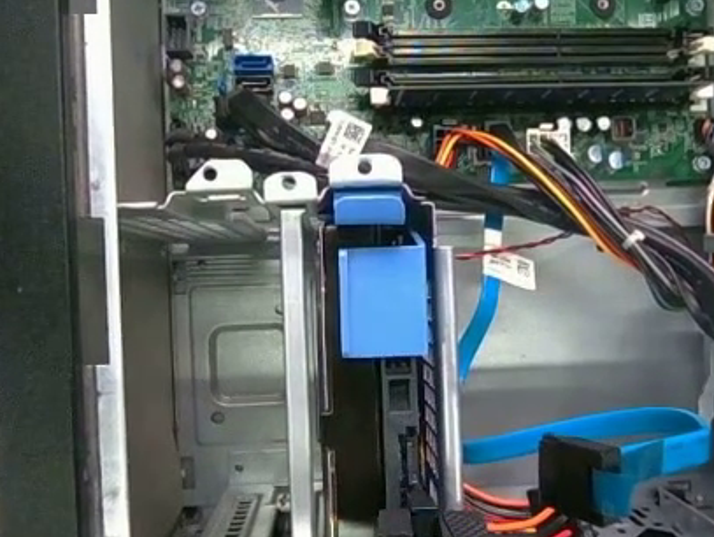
<question>Which of point (x=616, y=316) or the disk at (x=381, y=306) is the shorter distance from the camera? Tell me briefly.</question>
<answer>Going with the disk at (x=381, y=306).</answer>
<question>what is distance of point (x=137, y=244) to the camera
Tell me briefly.</question>
<answer>It's roughly 0.259 meters from the lens.</answer>
<question>Find the depth of point (x=83, y=207). Tell me briefly.</question>
<answer>Estimated at 0.152 meters.</answer>
<question>How far does the camera sit from point (x=379, y=309)? Tell me briefly.</question>
<answer>About 0.165 meters from the camera.</answer>
<question>Estimate the camera's range to point (x=0, y=162). Tell me briefly.</question>
<answer>0.146 meters from the camera.</answer>
<question>What is the depth value of point (x=378, y=181)? Tell me briefly.</question>
<answer>Depth: 0.164 meters.</answer>
<question>Does point (x=297, y=27) fall at a range of less than 0.2 meters from the camera? Reply YES or NO.</question>
<answer>NO.</answer>
